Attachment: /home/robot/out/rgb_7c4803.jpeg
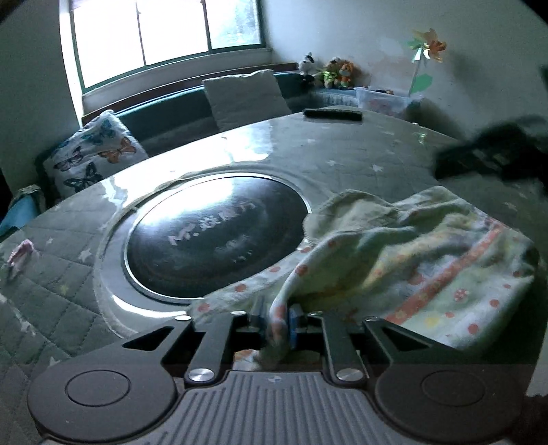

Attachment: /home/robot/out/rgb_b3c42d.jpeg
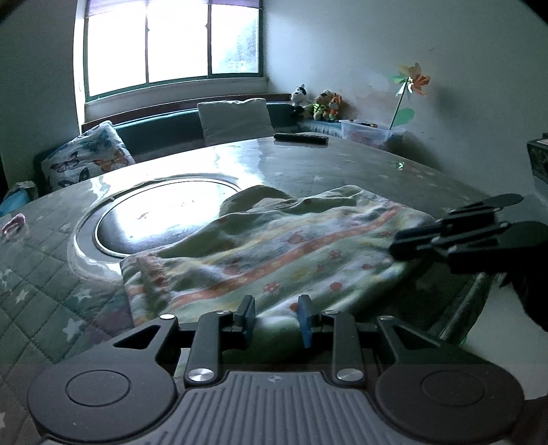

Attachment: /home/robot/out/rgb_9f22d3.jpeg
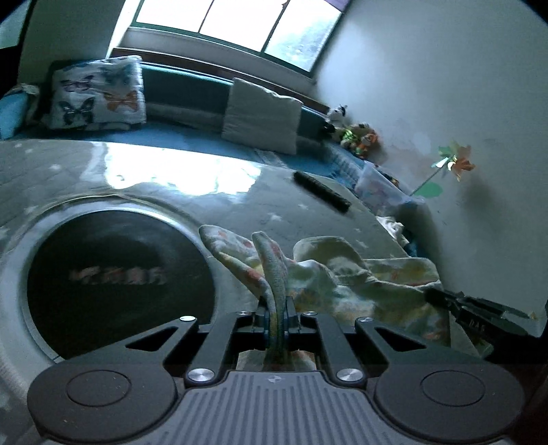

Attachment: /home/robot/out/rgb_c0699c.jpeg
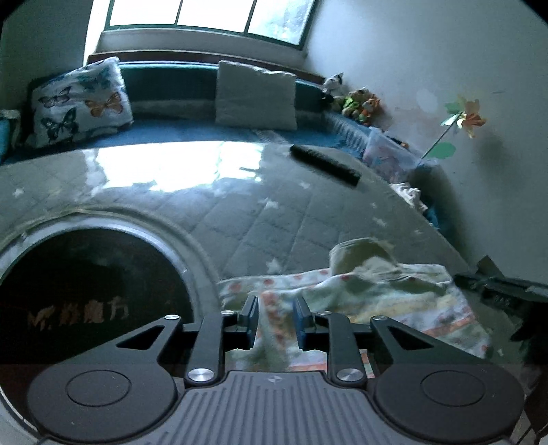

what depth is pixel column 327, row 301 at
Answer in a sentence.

From the lens, pixel column 327, row 301 is about 228 mm away.

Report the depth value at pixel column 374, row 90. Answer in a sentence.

In this image, the depth of pixel column 374, row 90 is roughly 1640 mm.

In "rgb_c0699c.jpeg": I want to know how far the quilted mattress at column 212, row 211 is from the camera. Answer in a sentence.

The quilted mattress at column 212, row 211 appears at a camera distance of 321 mm.

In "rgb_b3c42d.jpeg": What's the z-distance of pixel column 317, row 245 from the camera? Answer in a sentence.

The z-distance from the camera to pixel column 317, row 245 is 227 mm.

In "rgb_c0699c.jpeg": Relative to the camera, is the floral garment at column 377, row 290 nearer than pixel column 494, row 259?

yes

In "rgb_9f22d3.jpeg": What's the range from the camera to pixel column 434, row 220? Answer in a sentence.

The camera is separated from pixel column 434, row 220 by 1452 mm.

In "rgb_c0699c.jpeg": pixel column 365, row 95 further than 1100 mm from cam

yes

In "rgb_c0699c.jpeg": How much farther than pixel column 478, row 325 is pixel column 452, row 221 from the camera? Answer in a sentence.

The depth gap between pixel column 478, row 325 and the farther pixel column 452, row 221 is 1051 mm.

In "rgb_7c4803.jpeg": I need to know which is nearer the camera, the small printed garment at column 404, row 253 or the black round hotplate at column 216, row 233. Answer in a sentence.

Of the black round hotplate at column 216, row 233 and the small printed garment at column 404, row 253, the one nearer the lens is the small printed garment.

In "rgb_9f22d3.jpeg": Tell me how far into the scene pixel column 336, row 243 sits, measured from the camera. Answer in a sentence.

The camera depth at pixel column 336, row 243 is 294 mm.

